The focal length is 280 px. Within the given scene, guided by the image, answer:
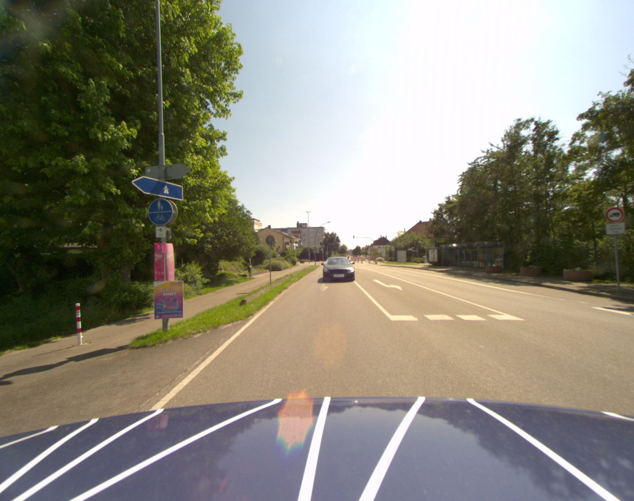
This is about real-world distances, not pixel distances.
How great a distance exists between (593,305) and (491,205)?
1499cm

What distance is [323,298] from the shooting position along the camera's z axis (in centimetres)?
1061

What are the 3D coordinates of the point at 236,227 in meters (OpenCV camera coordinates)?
(-5.71, -1.63, 20.32)

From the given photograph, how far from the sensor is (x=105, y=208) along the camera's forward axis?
9.42 metres

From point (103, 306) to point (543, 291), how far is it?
1834 centimetres

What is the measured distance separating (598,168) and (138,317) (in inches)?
822

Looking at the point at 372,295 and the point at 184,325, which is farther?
the point at 372,295

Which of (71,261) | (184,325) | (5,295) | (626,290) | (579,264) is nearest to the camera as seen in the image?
(184,325)

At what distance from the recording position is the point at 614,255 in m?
14.7

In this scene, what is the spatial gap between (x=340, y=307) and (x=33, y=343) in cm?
842

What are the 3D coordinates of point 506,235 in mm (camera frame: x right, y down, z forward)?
(16512, -1238, 23608)

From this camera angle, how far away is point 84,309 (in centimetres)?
1070

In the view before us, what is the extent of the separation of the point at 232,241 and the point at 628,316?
1901cm

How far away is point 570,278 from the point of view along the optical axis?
14.3 meters

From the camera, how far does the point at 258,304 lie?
9.38 m

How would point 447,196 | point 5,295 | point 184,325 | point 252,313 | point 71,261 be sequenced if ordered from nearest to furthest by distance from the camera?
point 184,325, point 252,313, point 5,295, point 71,261, point 447,196

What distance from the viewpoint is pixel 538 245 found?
1951 cm

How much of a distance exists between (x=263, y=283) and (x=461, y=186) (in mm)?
21512

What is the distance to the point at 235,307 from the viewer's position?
935 cm

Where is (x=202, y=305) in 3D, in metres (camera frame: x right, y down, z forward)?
(-5.08, 2.45, 12.58)

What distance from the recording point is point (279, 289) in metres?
13.5

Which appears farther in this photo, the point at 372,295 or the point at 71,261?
the point at 71,261

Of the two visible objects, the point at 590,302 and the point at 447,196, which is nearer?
the point at 590,302
